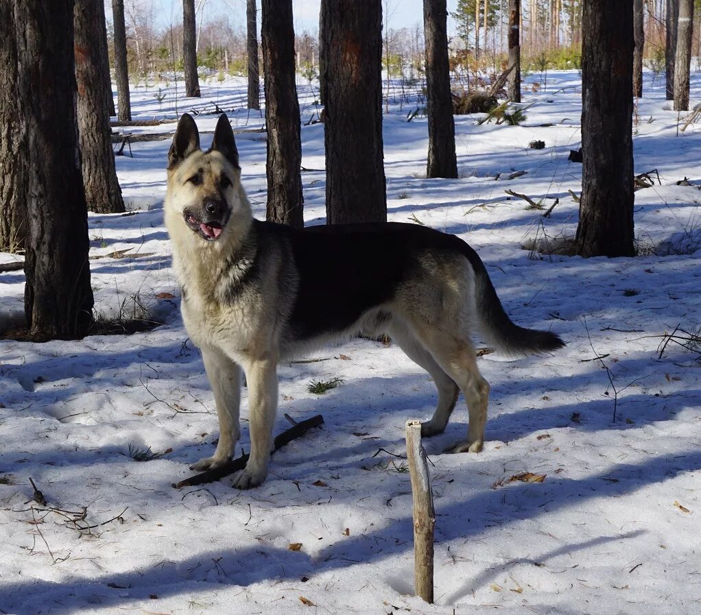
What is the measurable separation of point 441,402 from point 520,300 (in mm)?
2983

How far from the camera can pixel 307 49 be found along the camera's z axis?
43719mm

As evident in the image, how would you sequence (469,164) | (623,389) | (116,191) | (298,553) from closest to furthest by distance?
(298,553)
(623,389)
(116,191)
(469,164)

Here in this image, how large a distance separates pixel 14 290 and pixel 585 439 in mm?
6007

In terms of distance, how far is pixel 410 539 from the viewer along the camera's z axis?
3504 millimetres

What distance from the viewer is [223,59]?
50.5 metres

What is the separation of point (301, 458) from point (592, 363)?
109 inches

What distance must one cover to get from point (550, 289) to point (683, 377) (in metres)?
2.53

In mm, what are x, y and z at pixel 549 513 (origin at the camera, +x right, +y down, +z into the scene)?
(1025, 1062, 3711)

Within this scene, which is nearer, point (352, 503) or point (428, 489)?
point (428, 489)

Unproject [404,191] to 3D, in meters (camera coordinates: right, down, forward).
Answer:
(0.93, -2.00, 12.47)

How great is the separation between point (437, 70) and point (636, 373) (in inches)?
362

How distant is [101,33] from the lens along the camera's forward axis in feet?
39.9

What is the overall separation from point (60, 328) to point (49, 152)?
1587 millimetres

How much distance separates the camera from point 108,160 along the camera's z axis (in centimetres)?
1125

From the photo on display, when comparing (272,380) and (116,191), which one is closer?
(272,380)

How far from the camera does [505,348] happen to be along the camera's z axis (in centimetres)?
484

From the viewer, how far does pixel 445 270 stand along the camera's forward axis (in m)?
4.65

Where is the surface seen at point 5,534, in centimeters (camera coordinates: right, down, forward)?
(-163, 107, 341)

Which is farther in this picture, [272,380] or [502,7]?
[502,7]

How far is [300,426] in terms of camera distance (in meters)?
4.84

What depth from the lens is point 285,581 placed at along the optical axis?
312 cm

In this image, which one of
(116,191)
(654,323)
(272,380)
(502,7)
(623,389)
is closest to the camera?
(272,380)
